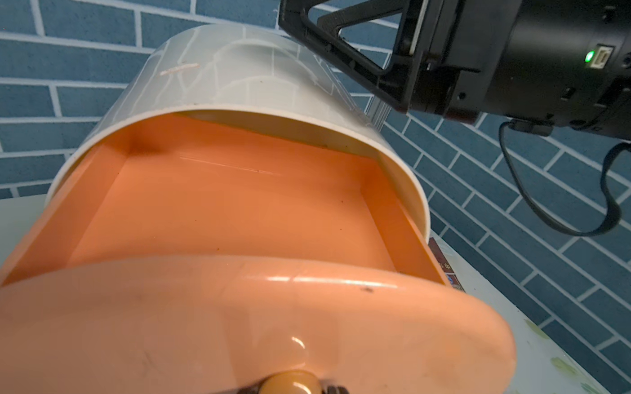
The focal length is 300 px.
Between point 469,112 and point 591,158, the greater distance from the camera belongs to point 591,158.
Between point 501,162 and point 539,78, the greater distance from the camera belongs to point 501,162.
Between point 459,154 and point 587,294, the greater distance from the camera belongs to point 459,154.
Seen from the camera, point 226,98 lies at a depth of 0.147 m.
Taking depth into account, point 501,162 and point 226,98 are 0.565 m apart.
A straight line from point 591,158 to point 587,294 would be 0.199 m long.
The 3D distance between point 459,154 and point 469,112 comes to 0.524 m.
